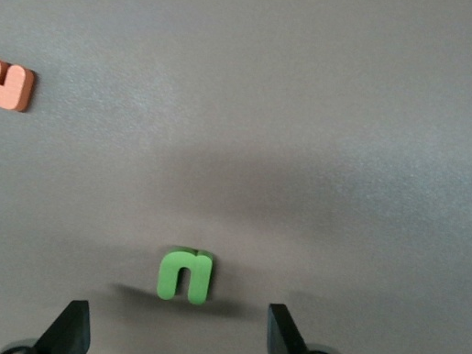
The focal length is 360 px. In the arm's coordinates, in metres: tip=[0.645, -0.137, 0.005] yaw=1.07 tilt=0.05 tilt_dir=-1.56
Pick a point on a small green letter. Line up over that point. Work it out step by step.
Small green letter: pixel (200, 278)
Going straight down, the gripper lands at: (180, 314)
Error right in the picture ≈ 0.011 m
Error up in the picture ≈ 0.022 m
Picture right, in the arm's axes = (cos(yaw), sin(yaw)) = (cos(1.07), sin(1.07)) = (0.480, 0.877)
Picture up, in the arm's axes = (-sin(yaw), cos(yaw)) = (-0.877, 0.480)
Move = error right × picture right + error up × picture up = 0.011 × (0.480, 0.877) + 0.022 × (-0.877, 0.480) = (-0.014, 0.020) m
New position = tip + move = (0.645, -0.137) + (-0.014, 0.020) = (0.631, -0.117) m
Distance to move = √((-0.014)² + 0.020²) = 0.024 m
Lined up to begin with (within 0.02 m)? 0.024 ≥ 0.02, so no
